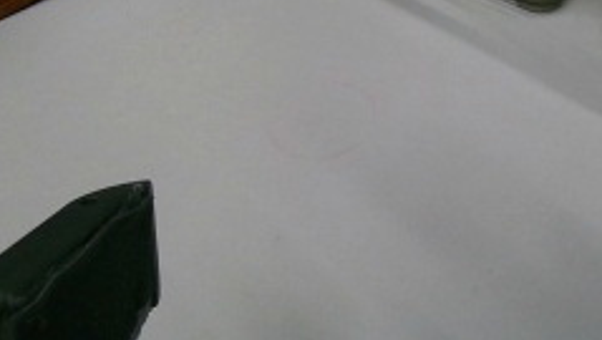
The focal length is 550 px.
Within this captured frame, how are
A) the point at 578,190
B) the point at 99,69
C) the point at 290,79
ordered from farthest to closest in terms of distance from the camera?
the point at 99,69 → the point at 290,79 → the point at 578,190

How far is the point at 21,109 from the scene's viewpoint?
0.793 feet

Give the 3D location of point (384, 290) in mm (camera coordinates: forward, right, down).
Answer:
(155, 24, 34)

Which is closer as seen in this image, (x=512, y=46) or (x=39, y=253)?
(x=39, y=253)

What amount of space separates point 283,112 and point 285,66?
26 mm

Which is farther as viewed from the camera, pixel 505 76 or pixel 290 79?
pixel 290 79

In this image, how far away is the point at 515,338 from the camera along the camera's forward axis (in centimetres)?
13.9

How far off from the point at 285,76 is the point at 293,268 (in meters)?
0.087

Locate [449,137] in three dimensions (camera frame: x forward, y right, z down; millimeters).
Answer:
(185, 51, -11)

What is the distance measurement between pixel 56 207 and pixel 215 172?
57mm

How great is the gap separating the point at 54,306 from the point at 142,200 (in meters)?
0.022

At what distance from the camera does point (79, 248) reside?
6.9cm

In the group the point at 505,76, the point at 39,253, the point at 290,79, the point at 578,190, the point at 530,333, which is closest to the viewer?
the point at 39,253

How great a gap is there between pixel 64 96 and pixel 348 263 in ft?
0.496

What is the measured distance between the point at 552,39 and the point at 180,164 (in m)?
0.149

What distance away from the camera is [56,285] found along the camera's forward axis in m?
0.065

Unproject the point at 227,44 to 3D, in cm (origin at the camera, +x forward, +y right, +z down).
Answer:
(24.3, -3.1, -5.5)

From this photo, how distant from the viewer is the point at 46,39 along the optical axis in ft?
0.897

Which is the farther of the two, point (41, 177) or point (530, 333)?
point (41, 177)

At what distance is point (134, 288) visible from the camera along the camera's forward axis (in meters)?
0.081

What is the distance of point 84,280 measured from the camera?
0.070m

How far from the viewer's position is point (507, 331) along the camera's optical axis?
0.460ft

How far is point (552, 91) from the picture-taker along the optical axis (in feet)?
0.617
